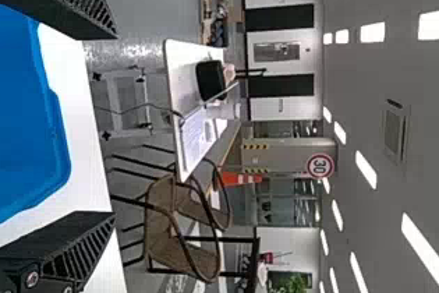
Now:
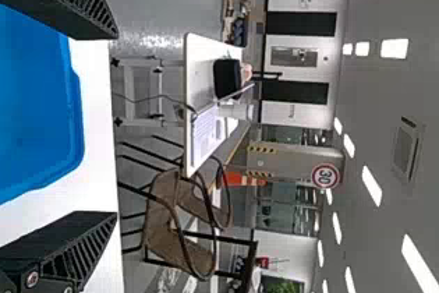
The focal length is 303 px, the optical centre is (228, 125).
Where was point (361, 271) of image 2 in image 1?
[366, 254]
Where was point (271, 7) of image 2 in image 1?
[248, 5]
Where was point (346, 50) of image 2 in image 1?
[326, 40]
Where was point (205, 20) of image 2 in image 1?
[184, 24]
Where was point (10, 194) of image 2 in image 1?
[0, 217]
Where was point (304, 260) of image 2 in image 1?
[309, 251]
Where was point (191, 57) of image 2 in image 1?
[172, 63]
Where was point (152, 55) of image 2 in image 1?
[134, 64]
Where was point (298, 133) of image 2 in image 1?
[289, 126]
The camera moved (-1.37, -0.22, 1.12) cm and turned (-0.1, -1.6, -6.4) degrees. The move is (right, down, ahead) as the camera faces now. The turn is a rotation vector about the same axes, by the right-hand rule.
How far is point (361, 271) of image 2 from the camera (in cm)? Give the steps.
Same point in image 1: (366, 254)
Lens distortion: small
Corrected for the turn = (366, 254) rotated by (0.1, 1.6, 6.4) degrees = (361, 270)
Shift in y = 270 - 271 = -1 px, too small to triangulate
Depth by eye ≈ 567.3 cm
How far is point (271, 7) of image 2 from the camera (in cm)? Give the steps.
Same point in image 1: (248, 5)
Lens distortion: small
Corrected for the turn = (248, 5) rotated by (0.1, 1.6, 6.4) degrees = (270, 8)
Shift in x = 270 - 271 = -1 px, too small to triangulate
Depth by eye ≈ 895.3 cm
